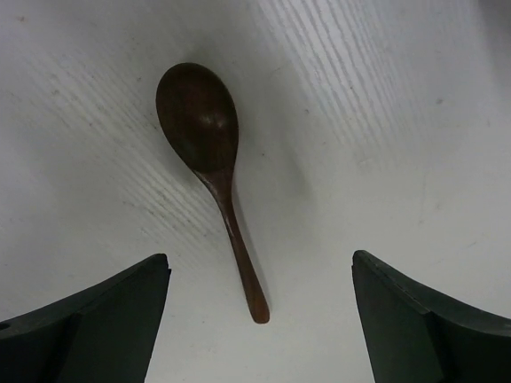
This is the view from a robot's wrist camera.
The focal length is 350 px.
Along the approach direction, how far must the gripper still advance to reach the brown spoon in centimeters? Round it. Just the number.
4
Which way is the brown spoon from the gripper, left or right?
left
